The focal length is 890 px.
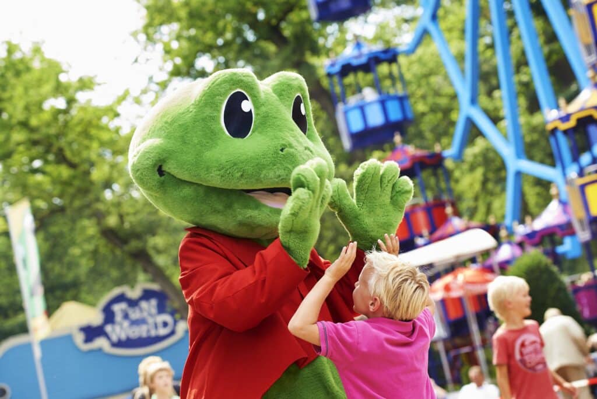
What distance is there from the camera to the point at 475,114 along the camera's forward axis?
47.4 ft

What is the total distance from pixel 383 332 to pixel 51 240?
99.8 feet

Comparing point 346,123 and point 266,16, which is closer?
point 346,123

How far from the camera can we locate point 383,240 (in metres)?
3.30

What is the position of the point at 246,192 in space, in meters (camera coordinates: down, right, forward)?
(-0.03, -0.18, 3.10)

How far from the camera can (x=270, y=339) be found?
115 inches

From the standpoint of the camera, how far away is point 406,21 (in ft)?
91.7

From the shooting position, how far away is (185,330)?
20.7m

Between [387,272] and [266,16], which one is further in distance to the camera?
[266,16]

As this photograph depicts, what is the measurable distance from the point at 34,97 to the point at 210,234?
59.4 ft

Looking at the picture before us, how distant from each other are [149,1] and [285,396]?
20.0 m

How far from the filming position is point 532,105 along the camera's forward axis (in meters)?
26.2

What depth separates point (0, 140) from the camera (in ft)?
65.3

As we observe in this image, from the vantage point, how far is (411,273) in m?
2.88

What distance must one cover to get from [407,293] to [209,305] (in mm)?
632

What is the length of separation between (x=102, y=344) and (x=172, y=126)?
18.6 meters

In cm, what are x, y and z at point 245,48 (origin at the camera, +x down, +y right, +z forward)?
(-370, -131, 2178)

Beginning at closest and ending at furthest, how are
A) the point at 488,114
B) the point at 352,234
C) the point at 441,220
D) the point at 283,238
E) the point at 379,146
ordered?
the point at 283,238
the point at 352,234
the point at 441,220
the point at 379,146
the point at 488,114

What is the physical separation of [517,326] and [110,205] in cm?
1631

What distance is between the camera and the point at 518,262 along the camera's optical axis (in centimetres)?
1190

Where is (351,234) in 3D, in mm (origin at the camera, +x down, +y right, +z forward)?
(129, 196, 3295)

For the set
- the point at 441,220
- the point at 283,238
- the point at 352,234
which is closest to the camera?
the point at 283,238

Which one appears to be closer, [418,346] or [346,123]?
[418,346]
